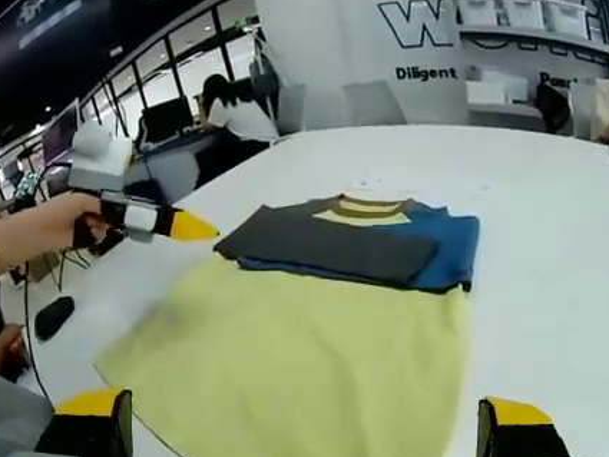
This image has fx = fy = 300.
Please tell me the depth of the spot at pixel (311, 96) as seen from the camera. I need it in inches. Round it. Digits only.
95
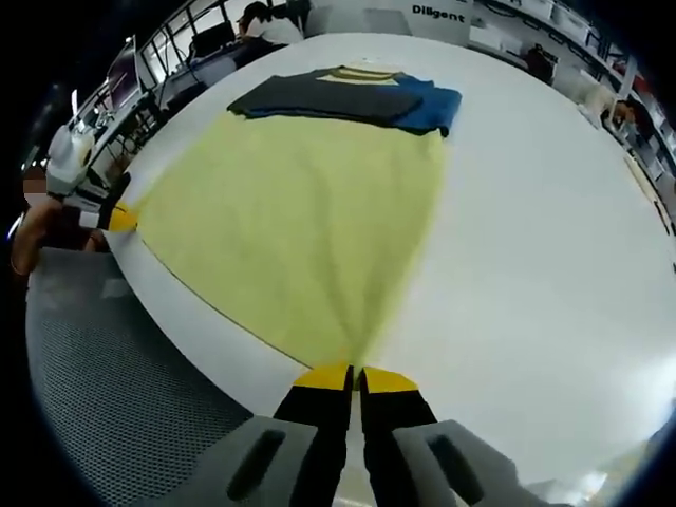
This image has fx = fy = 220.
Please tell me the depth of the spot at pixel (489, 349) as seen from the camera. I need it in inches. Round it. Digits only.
5
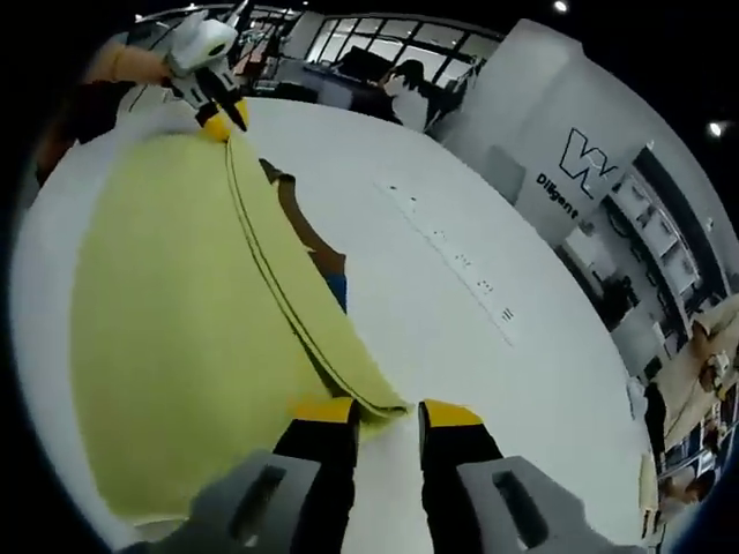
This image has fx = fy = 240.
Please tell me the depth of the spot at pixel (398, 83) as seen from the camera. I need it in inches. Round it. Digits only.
52
